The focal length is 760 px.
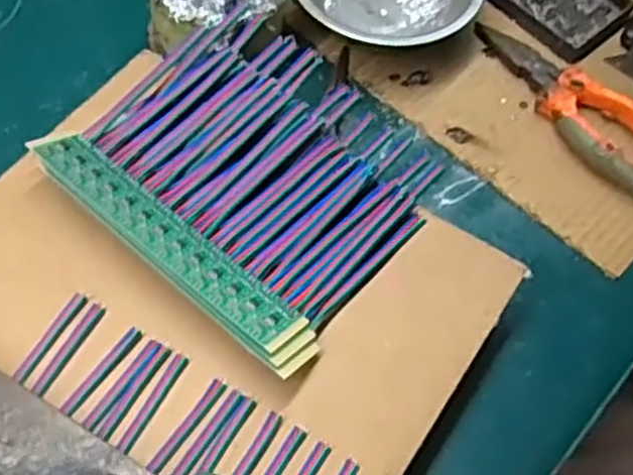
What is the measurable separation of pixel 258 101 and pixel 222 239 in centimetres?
8.9

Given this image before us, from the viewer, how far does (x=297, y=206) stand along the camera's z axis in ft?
1.318

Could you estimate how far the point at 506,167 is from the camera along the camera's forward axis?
48.1cm

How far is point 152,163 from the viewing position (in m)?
0.402

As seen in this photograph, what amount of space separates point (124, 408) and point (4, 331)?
7.5cm

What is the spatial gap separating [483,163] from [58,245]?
260mm

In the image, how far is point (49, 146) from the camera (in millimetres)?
388

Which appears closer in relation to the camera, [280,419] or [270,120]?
[280,419]

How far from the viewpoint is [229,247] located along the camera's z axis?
38.2 cm

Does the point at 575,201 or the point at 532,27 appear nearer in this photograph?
the point at 575,201

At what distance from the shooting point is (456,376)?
0.372 m

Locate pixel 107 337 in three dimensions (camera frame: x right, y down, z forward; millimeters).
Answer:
(-100, 48, 362)

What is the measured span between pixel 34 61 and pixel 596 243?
371 millimetres

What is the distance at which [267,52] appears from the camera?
0.443 meters

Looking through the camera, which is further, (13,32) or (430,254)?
(13,32)

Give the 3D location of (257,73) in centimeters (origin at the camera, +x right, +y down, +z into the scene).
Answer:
(-3.4, -9.4, 43.4)

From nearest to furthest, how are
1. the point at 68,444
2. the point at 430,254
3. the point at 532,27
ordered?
1. the point at 68,444
2. the point at 430,254
3. the point at 532,27

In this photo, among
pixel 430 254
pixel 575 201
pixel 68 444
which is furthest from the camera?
pixel 575 201

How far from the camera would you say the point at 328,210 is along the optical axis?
0.402 metres

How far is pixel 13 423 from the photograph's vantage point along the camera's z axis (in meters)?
0.325

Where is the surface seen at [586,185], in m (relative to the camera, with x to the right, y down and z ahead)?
(0.167, -0.033, 0.480)

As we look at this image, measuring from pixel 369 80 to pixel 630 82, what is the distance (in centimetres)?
18.1

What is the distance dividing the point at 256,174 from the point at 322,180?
0.036 metres
